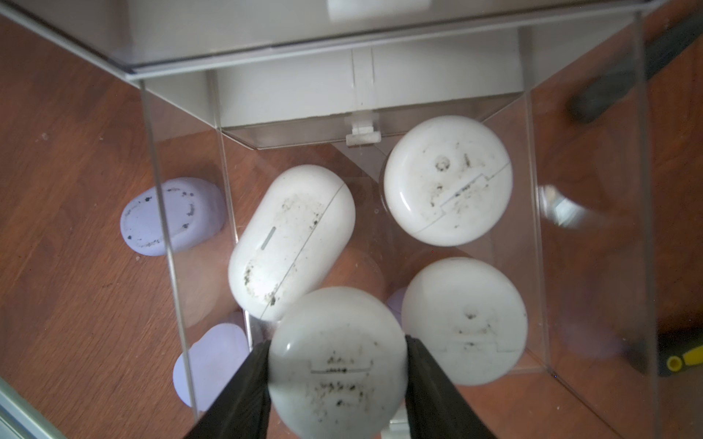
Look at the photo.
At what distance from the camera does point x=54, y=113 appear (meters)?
approx. 0.174 m
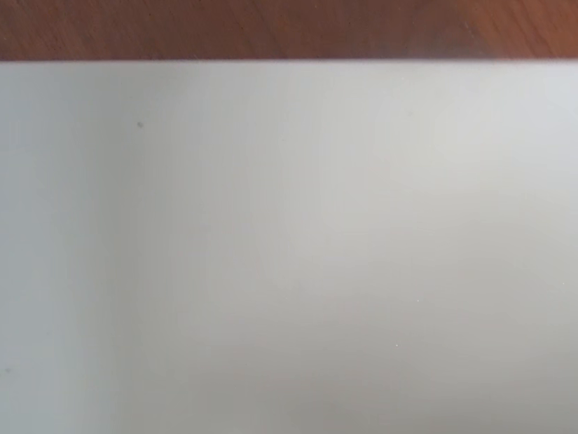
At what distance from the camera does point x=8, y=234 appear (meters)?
approx. 0.105 m
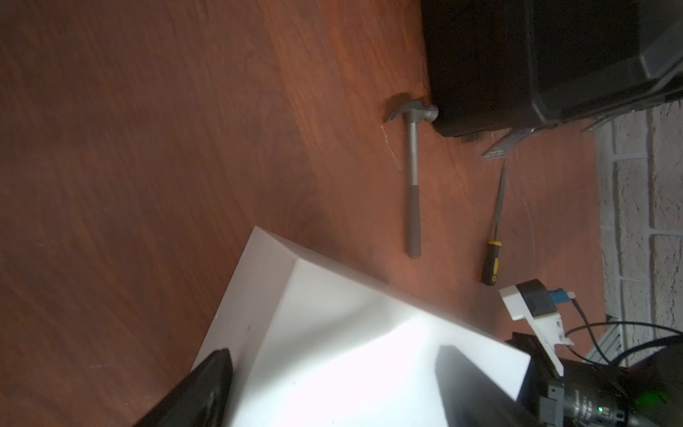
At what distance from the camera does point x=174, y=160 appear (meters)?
approx. 0.191 m
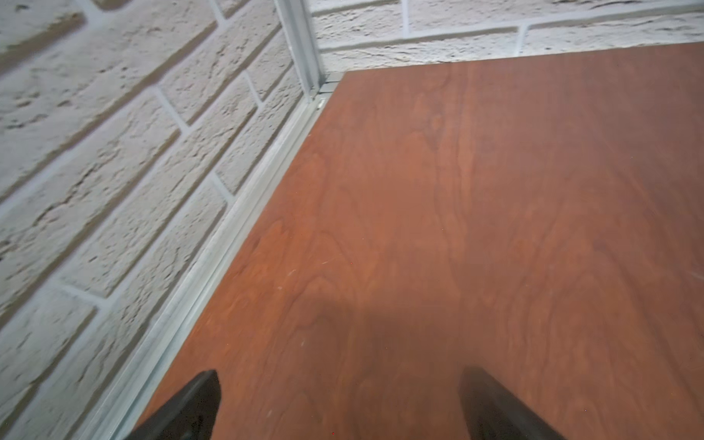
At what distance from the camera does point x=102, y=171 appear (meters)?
approx. 0.194 m
